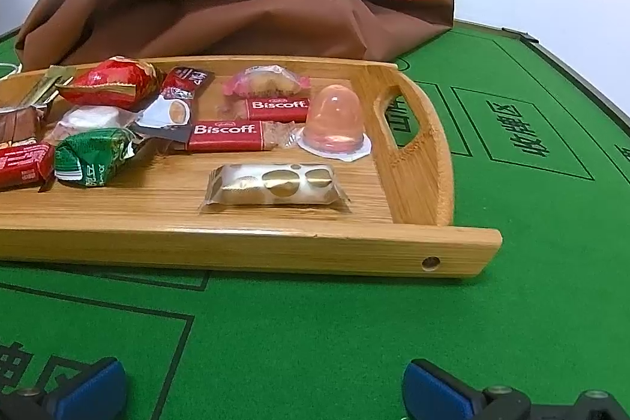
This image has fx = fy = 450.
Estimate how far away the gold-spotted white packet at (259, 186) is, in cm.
21.8
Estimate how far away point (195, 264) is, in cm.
19.3
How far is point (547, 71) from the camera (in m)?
0.507
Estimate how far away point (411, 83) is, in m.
0.273
